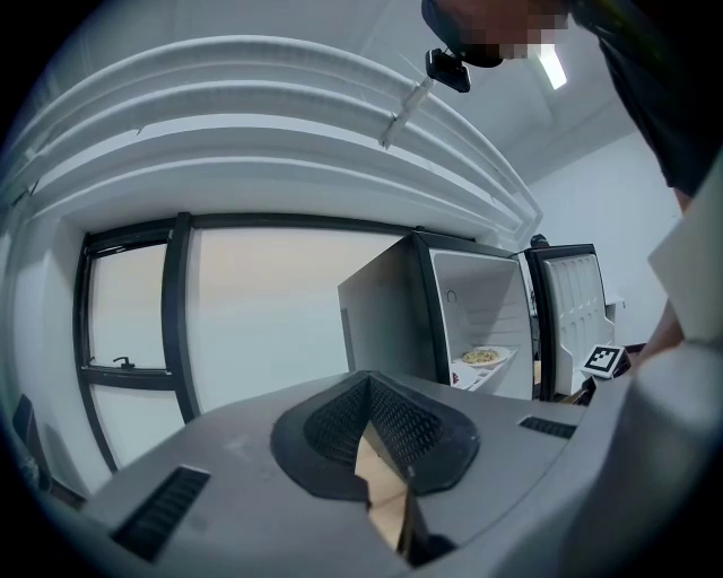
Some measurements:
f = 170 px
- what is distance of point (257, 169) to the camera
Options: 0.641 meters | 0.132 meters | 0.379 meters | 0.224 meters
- 0.641 meters
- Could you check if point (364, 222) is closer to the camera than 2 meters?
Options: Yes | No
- Yes
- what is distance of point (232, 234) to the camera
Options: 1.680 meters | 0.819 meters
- 0.819 meters
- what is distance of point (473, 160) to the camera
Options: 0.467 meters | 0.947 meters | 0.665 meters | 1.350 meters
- 0.947 meters
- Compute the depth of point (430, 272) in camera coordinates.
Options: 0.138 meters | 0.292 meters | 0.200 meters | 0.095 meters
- 0.200 meters
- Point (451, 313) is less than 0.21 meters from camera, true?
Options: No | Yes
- No
